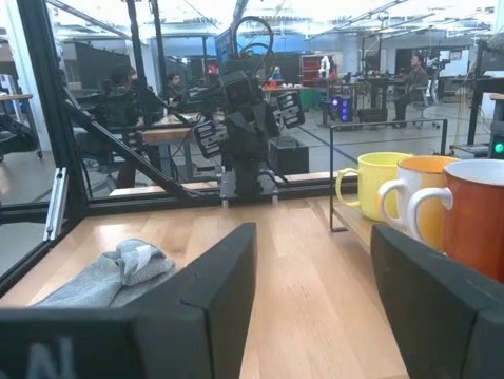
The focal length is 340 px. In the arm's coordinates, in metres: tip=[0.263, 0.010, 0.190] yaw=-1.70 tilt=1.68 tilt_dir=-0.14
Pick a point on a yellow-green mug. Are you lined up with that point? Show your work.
Yellow-green mug: at (375, 172)
Where the gripper would land if it went straight down: below the picture
Error right in the picture ≈ 0.131 m
Error up in the picture ≈ 0.368 m
Picture right, in the arm's axes = (cos(yaw), sin(yaw)) = (cos(-1.70), sin(-1.70)) = (-0.129, -0.992)
Picture up, in the arm's axes = (-sin(yaw), cos(yaw)) = (0.992, -0.129)
Move = error right * picture right + error up * picture up = 0.131 * (-0.129, -0.992) + 0.368 * (0.992, -0.129) = (0.348, -0.177) m
Goal = tip + move = (0.263, 0.010) + (0.348, -0.177) = (0.611, -0.167) m
Length of the move = sqrt(0.348^2 + (-0.177)^2) = 0.390 m
Lined up (within 0.02 m)? 0.390 >= 0.02, so no
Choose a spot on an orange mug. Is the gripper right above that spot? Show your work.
Orange mug: at (483, 195)
Where the gripper would land if it went straight down: below the picture
Error right in the picture ≈ 0.174 m
Error up in the picture ≈ 0.188 m
Picture right, in the arm's axes = (cos(yaw), sin(yaw)) = (cos(-1.70), sin(-1.70)) = (-0.129, -0.992)
Picture up, in the arm's axes = (-sin(yaw), cos(yaw)) = (0.992, -0.129)
Move = error right * picture right + error up * picture up = 0.174 * (-0.129, -0.992) + 0.188 * (0.992, -0.129) = (0.164, -0.197) m
Goal = tip + move = (0.263, 0.010) + (0.164, -0.197) = (0.427, -0.187) m
Length of the move = sqrt(0.164^2 + (-0.197)^2) = 0.256 m
Lined up (within 0.02 m)? 0.256 >= 0.02, so no
